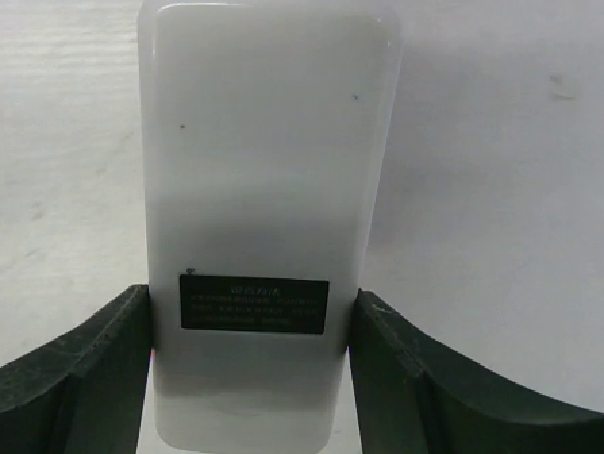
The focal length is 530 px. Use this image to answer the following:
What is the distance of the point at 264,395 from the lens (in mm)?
145

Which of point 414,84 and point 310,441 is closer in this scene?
point 310,441

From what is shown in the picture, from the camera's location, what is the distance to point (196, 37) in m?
0.105

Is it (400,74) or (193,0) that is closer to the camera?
(193,0)

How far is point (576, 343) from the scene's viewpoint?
28.4 centimetres

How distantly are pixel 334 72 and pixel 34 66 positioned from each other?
0.164 m

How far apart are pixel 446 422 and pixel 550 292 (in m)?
0.227

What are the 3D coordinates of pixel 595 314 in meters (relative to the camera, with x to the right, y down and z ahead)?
(0.149, 0.044, 0.281)

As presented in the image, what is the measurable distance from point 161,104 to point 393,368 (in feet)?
0.231

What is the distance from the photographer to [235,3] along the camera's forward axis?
103 millimetres

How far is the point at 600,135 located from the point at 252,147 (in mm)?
204

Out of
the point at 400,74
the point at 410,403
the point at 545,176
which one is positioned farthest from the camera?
the point at 545,176

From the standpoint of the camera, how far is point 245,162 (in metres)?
0.116

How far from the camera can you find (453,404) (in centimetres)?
7.1

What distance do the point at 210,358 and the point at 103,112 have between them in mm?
135

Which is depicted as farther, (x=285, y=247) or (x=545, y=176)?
(x=545, y=176)

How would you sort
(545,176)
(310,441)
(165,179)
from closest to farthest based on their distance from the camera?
(165,179) < (310,441) < (545,176)

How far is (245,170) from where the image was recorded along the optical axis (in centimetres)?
11.7

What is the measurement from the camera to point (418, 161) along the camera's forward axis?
24.7 cm

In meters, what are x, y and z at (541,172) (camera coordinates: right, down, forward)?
(0.111, -0.025, 0.256)

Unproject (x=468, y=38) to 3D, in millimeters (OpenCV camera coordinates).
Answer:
(71, -81, 234)

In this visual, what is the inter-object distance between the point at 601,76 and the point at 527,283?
10.1 centimetres

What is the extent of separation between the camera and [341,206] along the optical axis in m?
0.122
